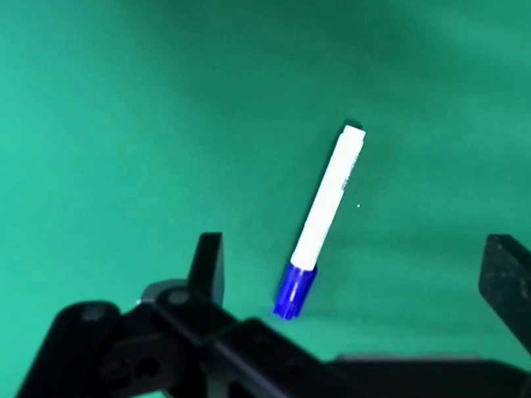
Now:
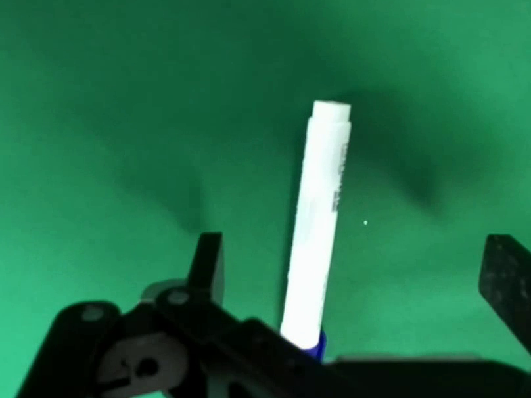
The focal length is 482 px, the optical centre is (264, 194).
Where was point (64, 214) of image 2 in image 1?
[188, 153]
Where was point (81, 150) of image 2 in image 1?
[209, 119]
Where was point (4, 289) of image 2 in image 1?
[140, 188]
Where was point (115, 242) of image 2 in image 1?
[211, 177]
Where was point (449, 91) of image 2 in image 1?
[425, 140]
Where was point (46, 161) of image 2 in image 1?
[188, 120]
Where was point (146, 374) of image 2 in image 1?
on the gripper
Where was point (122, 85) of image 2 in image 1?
[243, 90]
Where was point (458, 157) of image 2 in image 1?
[422, 180]
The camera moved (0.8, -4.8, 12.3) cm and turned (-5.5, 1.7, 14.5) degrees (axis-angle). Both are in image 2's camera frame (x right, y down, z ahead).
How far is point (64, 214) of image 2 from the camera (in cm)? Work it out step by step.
Match in image 1: (188, 153)
Lens distortion: small
Corrected for the turn = (188, 153) rotated by (5.5, -1.7, -14.5) degrees = (159, 129)
Parallax in x = 159 - 64 = 95 px
Pixels from centre = 159 - 264 = -105 px
Depth = (focal length * move right - pixels from centre * move ahead) / parallax = (482 * 0.8 - (-105) * 12.3) / 95 = (385.6 - (-1291.5)) / 95 = 1677.1 / 95 = 17.7 cm
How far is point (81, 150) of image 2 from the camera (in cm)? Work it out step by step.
Match in image 1: (209, 119)
Lens distortion: small
Corrected for the turn = (209, 119) rotated by (5.5, -1.7, -14.5) degrees = (170, 89)
Parallax in x = 170 - 81 = 89 px
Pixels from centre = 170 - 264 = -94 px
Depth = (focal length * move right - pixels from centre * move ahead) / parallax = (482 * 0.8 - (-94) * 12.3) / 89 = (385.6 - (-1156.2)) / 89 = 1541.8 / 89 = 17.3 cm
